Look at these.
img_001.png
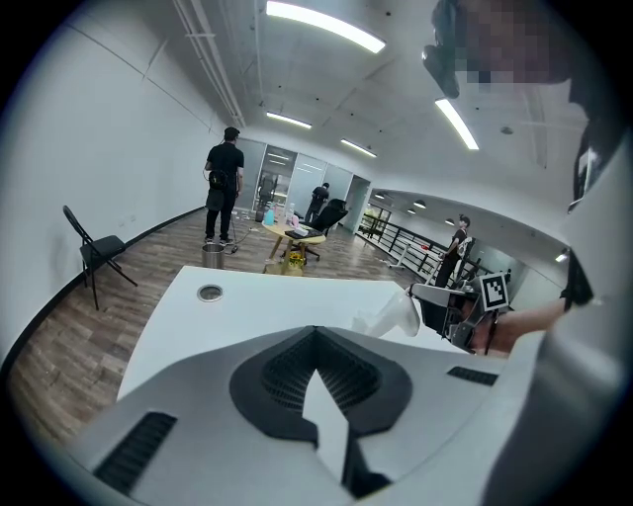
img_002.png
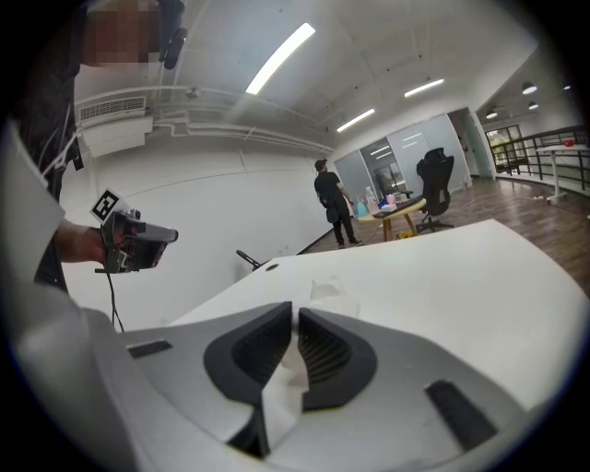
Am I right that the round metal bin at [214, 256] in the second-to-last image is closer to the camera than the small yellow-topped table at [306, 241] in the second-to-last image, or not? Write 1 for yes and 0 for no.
0
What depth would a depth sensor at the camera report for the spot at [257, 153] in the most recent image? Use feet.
Maybe 9.9 ft.
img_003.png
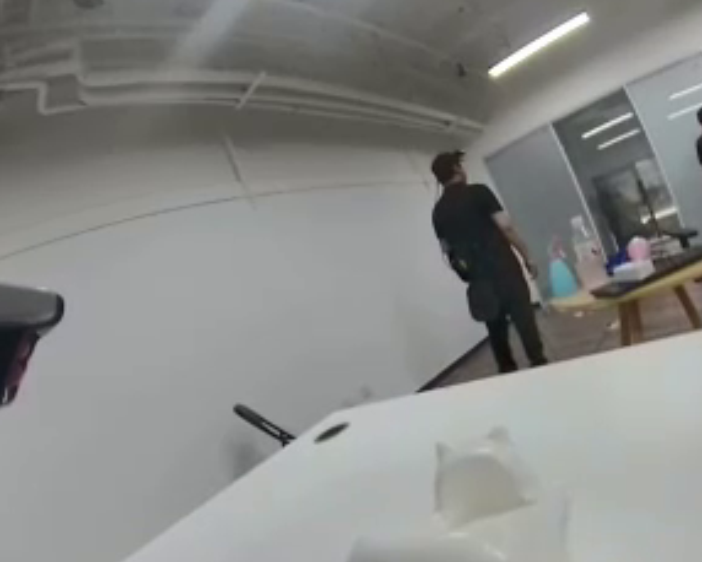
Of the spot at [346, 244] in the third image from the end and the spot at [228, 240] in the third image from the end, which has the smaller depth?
The spot at [228, 240] in the third image from the end is in front.
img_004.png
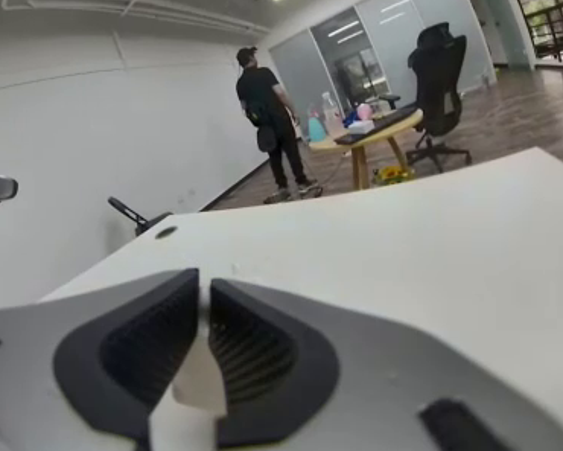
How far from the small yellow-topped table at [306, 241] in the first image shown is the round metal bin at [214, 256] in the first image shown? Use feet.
Around 3.3 ft, point to point.
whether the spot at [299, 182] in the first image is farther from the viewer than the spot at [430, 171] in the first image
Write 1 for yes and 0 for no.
1
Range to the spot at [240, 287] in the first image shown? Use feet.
About 1.3 ft from the camera.
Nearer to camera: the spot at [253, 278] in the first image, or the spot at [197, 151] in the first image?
The spot at [253, 278] in the first image is closest.
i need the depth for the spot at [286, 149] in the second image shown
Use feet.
The depth is 12.3 ft.
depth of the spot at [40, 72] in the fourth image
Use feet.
3.4 ft from the camera.
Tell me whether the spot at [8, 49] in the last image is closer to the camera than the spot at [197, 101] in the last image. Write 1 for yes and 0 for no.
1
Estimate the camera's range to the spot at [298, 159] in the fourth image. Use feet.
8.0 ft.
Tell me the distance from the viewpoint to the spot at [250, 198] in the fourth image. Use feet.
About 9.8 ft from the camera.
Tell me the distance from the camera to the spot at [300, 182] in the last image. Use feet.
It's about 8.4 ft away.
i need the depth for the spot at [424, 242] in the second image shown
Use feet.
Roughly 0.9 ft from the viewpoint.
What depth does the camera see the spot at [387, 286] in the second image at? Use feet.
The depth is 0.8 ft.
